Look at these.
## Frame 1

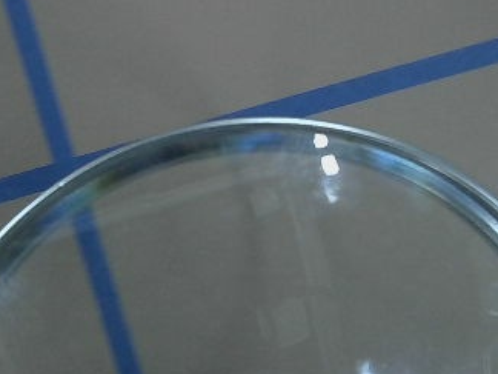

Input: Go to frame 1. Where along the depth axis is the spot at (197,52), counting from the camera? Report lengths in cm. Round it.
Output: 30 cm
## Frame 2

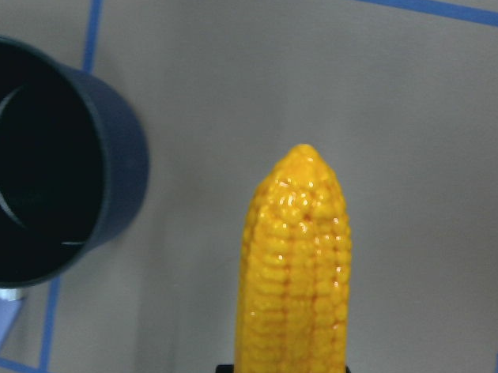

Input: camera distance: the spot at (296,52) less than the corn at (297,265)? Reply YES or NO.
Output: NO
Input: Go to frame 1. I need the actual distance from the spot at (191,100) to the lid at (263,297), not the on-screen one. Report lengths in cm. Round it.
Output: 9 cm
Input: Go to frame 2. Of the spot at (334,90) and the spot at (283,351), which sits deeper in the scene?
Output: the spot at (334,90)
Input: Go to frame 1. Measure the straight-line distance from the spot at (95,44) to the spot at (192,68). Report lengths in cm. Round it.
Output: 4 cm
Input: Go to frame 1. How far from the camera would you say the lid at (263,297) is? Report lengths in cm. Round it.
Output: 27 cm
